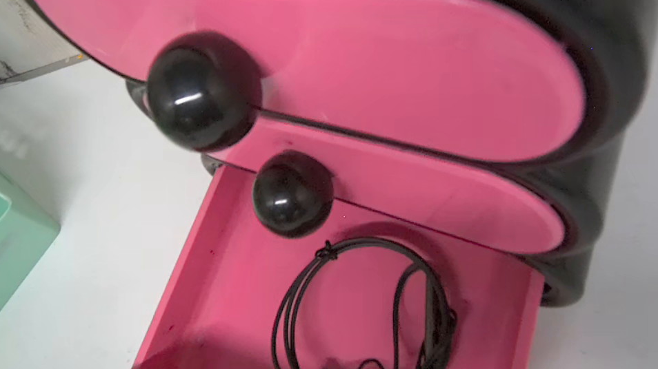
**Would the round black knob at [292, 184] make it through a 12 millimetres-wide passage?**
No.

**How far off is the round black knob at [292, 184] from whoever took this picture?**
166 millimetres.

